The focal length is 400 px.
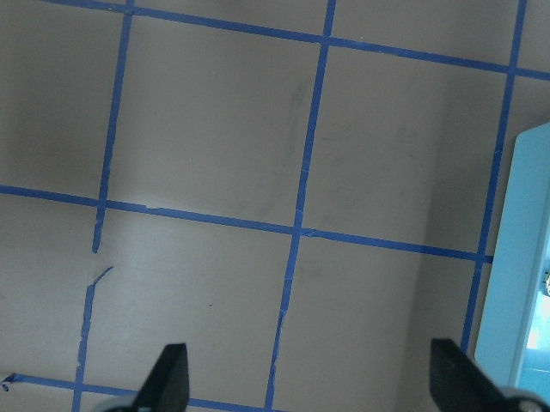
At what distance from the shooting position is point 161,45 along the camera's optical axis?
0.488 m

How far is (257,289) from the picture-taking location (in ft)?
1.668

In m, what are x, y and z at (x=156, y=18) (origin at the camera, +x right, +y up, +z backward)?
(-0.151, 0.227, -0.485)

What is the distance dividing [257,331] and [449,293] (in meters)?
0.252

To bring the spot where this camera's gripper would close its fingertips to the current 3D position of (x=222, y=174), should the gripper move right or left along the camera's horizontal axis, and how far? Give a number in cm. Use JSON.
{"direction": "left", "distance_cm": 8.4}

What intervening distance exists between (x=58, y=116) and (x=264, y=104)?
0.840 feet

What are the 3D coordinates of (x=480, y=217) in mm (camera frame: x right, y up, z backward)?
(256, -18, -507)

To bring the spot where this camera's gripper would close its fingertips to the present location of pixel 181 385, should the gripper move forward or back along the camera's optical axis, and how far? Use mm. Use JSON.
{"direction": "back", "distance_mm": 24}

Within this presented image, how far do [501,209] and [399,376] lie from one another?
0.253 metres

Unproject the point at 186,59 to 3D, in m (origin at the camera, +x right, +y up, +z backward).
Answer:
(-0.115, 0.177, -0.489)

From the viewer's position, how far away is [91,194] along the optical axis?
49.8 centimetres

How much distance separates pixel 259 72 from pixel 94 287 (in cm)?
34.3

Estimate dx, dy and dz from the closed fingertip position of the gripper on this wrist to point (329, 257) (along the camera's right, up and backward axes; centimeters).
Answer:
(5.2, -1.0, -34.8)

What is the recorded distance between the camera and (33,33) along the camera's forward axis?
484 mm

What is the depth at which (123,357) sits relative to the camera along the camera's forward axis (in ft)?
1.680

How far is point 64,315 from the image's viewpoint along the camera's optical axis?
507 mm

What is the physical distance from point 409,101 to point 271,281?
0.285m

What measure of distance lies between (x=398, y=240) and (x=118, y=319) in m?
0.373

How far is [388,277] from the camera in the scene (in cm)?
51.0

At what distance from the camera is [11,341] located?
0.509 m

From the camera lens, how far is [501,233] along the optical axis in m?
0.497

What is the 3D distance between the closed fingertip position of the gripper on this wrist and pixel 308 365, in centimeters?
38.7
